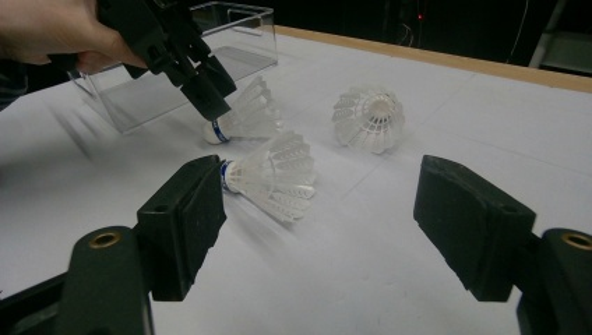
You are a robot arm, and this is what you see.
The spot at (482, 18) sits 145.2 centimetres from the camera.
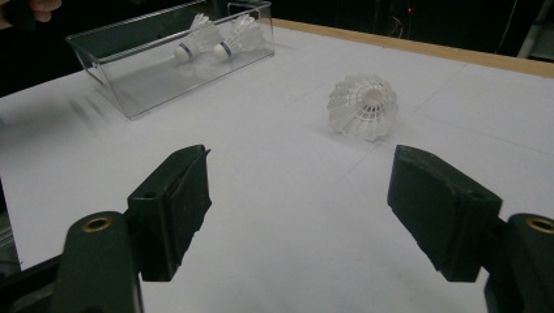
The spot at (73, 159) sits 29.7 centimetres from the camera.
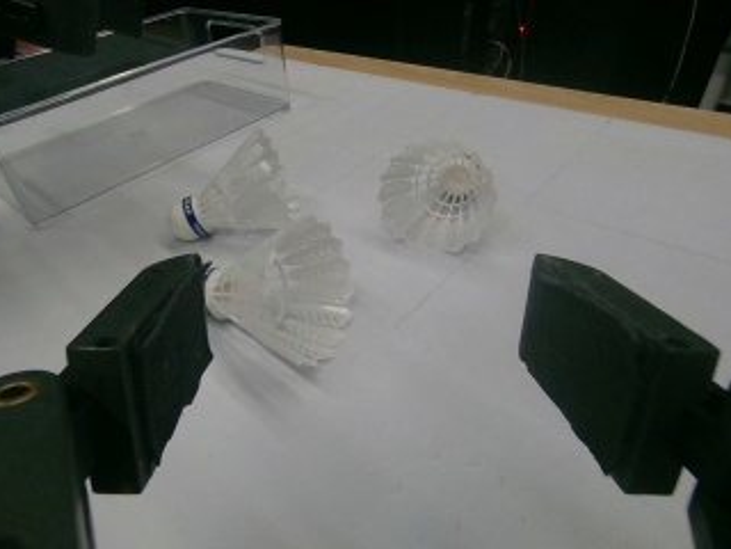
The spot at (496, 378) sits 21.6 centimetres from the camera.
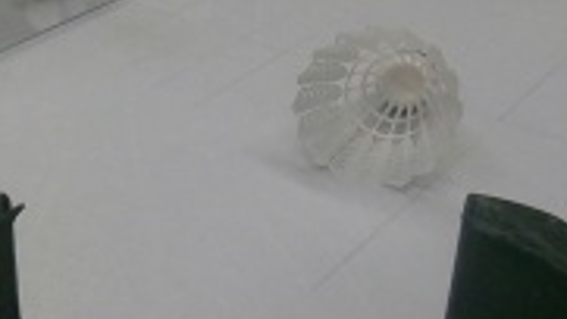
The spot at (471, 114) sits 32.6 centimetres from the camera.
